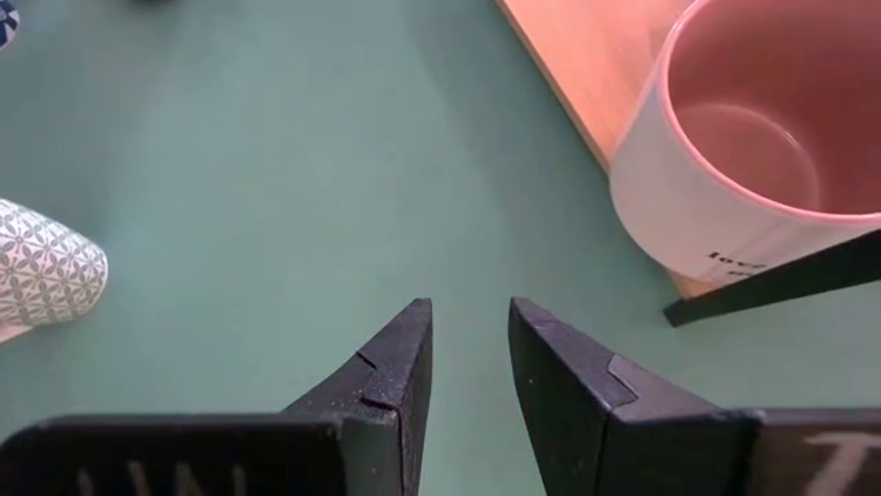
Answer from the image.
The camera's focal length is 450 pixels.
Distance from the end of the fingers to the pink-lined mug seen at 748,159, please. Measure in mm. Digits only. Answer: 185
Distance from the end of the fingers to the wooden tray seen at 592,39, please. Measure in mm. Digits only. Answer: 231
